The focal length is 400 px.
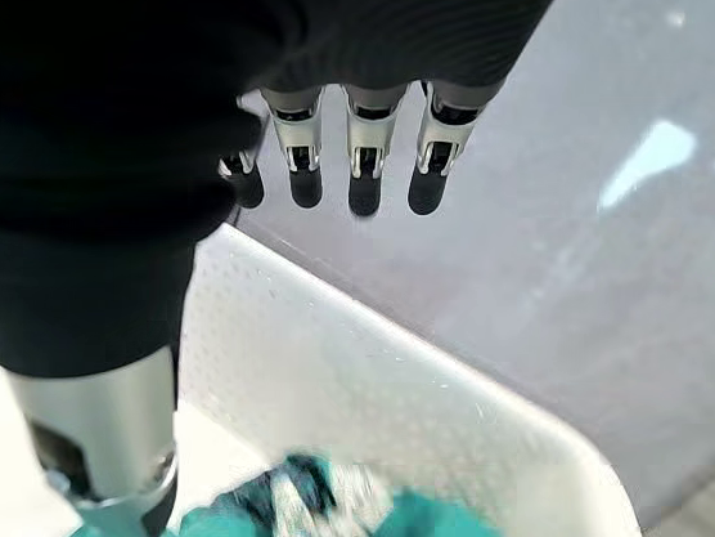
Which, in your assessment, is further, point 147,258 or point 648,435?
point 648,435

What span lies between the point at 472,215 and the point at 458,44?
48.2 centimetres

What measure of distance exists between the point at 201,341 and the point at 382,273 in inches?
13.48

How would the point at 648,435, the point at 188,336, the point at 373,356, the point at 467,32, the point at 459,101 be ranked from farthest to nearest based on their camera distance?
the point at 648,435 > the point at 188,336 > the point at 373,356 > the point at 459,101 > the point at 467,32

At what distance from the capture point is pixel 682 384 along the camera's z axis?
52.0 centimetres

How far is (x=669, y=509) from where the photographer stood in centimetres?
54.6

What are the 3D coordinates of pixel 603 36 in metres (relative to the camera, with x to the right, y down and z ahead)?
(0.261, -0.245, 0.467)

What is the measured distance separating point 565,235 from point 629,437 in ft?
0.936

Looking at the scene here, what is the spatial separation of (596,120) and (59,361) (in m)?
0.560

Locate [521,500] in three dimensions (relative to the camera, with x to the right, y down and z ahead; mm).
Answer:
(92, 130, 225)

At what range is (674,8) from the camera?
439mm

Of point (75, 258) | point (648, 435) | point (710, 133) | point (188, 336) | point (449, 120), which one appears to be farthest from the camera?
point (648, 435)

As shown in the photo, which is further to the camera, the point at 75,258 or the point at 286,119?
the point at 286,119

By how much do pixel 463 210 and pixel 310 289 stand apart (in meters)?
0.360

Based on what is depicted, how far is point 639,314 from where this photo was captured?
51.8cm

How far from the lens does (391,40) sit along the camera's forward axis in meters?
0.074

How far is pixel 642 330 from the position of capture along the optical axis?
52.1 centimetres

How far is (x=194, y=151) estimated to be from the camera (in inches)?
2.46

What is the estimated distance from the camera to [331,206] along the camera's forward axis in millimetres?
589

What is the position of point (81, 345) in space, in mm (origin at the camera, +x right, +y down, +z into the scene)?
(-45, 13, 63)

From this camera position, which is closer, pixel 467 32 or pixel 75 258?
pixel 75 258

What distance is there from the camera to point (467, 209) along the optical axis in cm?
54.4

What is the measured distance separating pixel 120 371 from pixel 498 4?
0.288 feet
